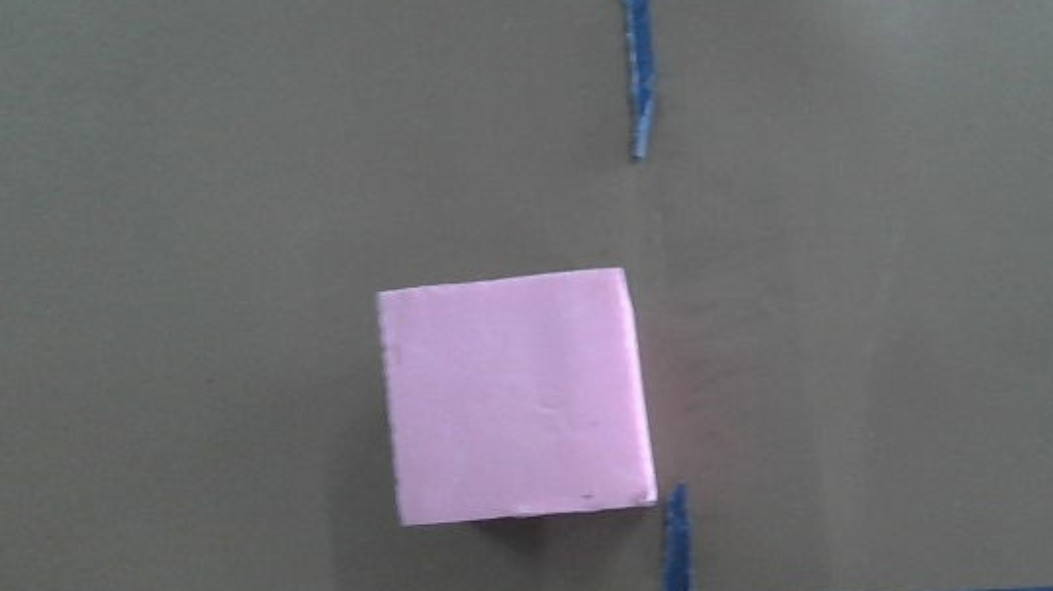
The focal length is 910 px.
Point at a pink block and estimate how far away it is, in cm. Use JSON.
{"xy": [515, 388], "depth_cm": 22.6}
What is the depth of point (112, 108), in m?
0.30
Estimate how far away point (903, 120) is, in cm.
29.0
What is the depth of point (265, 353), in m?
0.29
